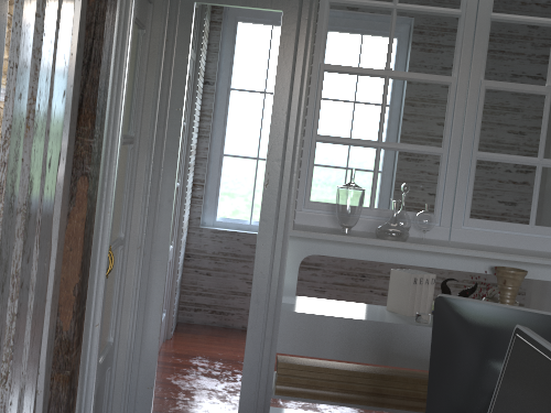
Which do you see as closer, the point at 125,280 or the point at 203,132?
the point at 125,280

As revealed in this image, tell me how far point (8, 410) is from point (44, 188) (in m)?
0.50

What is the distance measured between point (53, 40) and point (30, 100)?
0.62ft

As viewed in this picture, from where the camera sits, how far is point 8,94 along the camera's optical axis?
1.82 m

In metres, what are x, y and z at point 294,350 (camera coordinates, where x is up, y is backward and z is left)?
(-0.62, -4.26, -0.08)

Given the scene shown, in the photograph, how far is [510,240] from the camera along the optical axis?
15.0 feet

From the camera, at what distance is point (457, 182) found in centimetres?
455

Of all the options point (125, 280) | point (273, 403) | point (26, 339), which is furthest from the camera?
point (273, 403)

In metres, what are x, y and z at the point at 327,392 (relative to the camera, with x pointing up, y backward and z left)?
(-0.80, -4.27, -0.22)

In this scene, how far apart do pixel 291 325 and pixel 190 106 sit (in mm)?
3187

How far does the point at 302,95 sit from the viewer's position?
164 inches

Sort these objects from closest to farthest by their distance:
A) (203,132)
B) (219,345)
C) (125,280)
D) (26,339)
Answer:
(26,339) < (125,280) < (219,345) < (203,132)

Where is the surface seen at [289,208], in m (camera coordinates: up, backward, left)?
(-0.01, -4.20, -0.06)

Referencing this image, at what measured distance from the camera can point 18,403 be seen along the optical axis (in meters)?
2.23

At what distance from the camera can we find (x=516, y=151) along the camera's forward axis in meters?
4.58

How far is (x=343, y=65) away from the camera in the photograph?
14.8 ft

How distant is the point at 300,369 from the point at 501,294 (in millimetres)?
934

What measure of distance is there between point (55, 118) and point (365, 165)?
2498 millimetres

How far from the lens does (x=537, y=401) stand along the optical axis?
6.86ft

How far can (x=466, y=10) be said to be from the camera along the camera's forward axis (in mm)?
4500

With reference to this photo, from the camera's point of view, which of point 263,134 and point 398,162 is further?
point 263,134

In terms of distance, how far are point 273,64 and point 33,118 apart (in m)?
6.14

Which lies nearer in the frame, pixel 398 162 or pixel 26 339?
pixel 26 339
